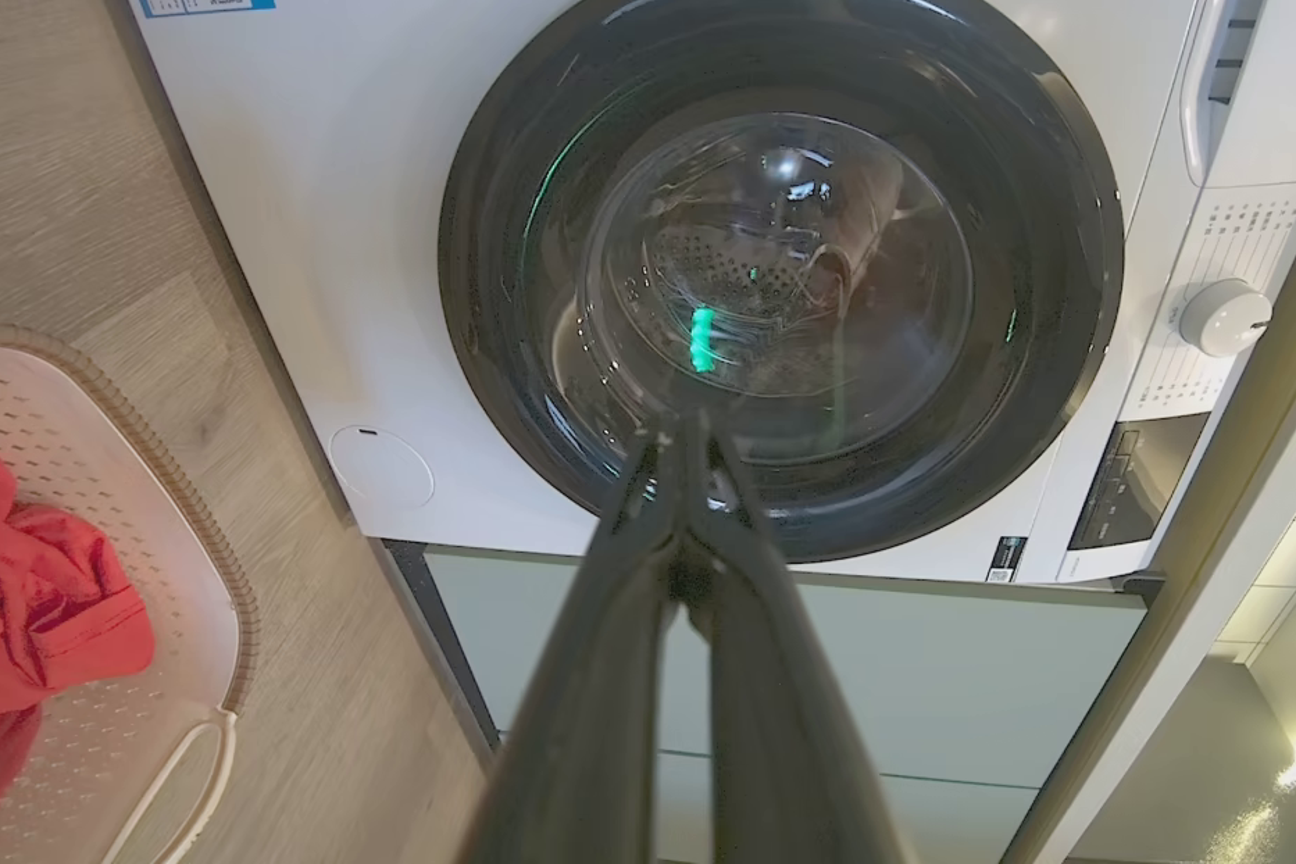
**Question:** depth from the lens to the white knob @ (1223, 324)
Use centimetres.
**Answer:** Roughly 46.0 centimetres.

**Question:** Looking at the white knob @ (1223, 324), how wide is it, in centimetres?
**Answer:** About 5.2 centimetres across.

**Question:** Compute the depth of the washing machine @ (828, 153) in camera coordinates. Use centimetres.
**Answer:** It's 46.3 centimetres away.

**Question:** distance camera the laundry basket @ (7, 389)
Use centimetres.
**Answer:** Estimated at 33.4 centimetres.

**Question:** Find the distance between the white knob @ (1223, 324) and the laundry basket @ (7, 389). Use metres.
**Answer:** About 0.729 metres apart.

